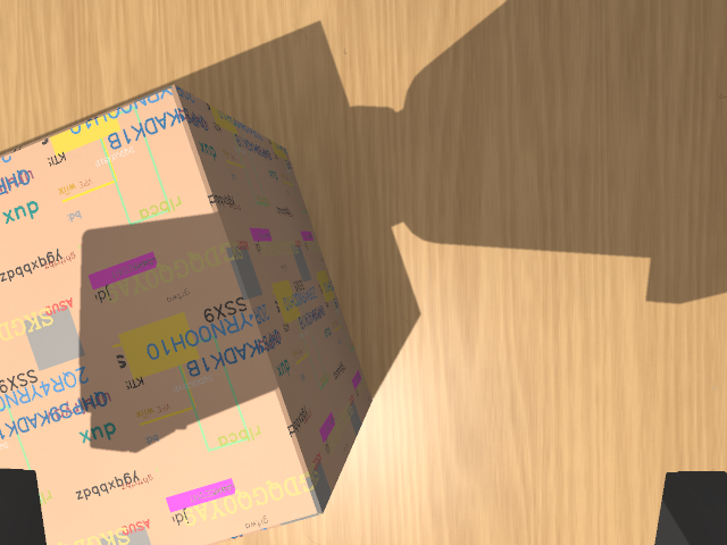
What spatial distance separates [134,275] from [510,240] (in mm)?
128

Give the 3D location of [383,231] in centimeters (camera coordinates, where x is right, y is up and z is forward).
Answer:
(0.7, 1.5, 21.2)

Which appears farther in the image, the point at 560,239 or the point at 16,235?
the point at 560,239

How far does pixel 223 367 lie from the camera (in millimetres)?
127

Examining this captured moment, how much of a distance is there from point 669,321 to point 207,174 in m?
0.16

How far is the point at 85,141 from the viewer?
0.420 ft

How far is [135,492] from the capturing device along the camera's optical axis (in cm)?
13.1

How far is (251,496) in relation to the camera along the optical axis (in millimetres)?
127

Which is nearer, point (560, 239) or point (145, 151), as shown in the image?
point (145, 151)

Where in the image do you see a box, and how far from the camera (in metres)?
[168, 330], 0.128 metres

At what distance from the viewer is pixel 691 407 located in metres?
0.20

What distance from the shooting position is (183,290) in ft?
0.42

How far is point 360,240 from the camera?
8.41 inches

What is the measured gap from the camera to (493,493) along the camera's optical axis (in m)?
0.21

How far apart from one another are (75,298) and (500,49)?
0.509 ft

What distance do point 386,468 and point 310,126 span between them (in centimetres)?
12.7

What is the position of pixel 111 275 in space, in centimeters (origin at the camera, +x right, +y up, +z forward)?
(-5.4, -0.1, 12.9)

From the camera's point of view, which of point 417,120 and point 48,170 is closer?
point 48,170
